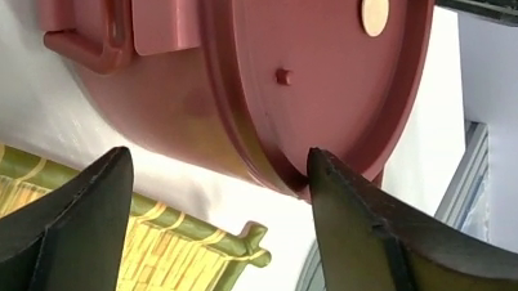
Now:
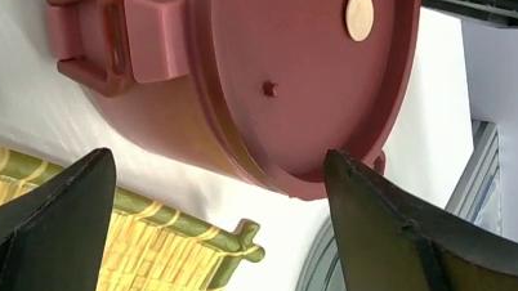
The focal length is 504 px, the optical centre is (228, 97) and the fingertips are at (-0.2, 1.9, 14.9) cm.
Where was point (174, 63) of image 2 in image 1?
[185, 32]
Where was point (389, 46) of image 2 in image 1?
[401, 45]
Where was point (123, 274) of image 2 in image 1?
[123, 281]
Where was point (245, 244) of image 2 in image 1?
[251, 248]
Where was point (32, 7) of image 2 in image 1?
out of view
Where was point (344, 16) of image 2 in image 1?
[360, 8]
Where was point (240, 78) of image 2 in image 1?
[255, 58]
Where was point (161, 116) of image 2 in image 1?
[162, 102]
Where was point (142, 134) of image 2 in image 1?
[137, 125]
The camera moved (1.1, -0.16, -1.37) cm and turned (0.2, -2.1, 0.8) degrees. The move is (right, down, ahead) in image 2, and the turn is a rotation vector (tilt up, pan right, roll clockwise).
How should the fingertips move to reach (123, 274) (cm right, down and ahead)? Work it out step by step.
Match in image 1: (123, 281)
Lens distortion: small
With the camera's turn undone = (123, 281) rotated by (-0.2, 2.1, -0.8) degrees = (145, 283)
Parallax in x = 145 - 123 = 22 px
Pixels from centre = 145 - 228 = -83 px
Depth = (focal length * move right - pixels from centre * move ahead) / parallax = (504 * 1.1 - (-83) * (-1.37)) / 22 = (554.4 - 113.71) / 22 = 440.69 / 22 = 20.0 cm
Right of the camera = (x - centre x) * depth / focal length = (123 - 228) * 20.0 / 504 = -4.2 cm
Down from the camera = (y - centre y) * depth / focal length = (274 - 97) * 20.0 / 504 = 7.0 cm
From the fingertips = (right, down, depth) - fingertips = (-4.2, 7.0, 20.0) - (-0.2, 1.9, 14.9) = (-4.0, 5.1, 5.1) cm
Between the fingers? no
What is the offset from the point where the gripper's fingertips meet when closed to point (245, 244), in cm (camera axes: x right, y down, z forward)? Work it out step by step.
Match in image 1: (251, 248)
Lens distortion: small
With the camera's turn undone = (251, 248) rotated by (-0.2, 2.1, -0.8) degrees = (272, 250)
Parallax in x = 272 - 245 = 27 px
Pixels from centre = 272 - 228 = 44 px
Depth = (focal length * move right - pixels from centre * move ahead) / parallax = (504 * 1.1 - 44 * (-1.37)) / 27 = (554.4 - (-60.28)) / 27 = 614.68 / 27 = 22.8 cm
Right of the camera = (x - centre x) * depth / focal length = (245 - 228) * 22.8 / 504 = 0.8 cm
Down from the camera = (y - centre y) * depth / focal length = (244 - 97) * 22.8 / 504 = 6.6 cm
From the fingertips = (right, down, depth) - fingertips = (0.8, 6.6, 22.8) - (-0.2, 1.9, 14.9) = (1.0, 4.7, 7.9) cm
Between the fingers? no
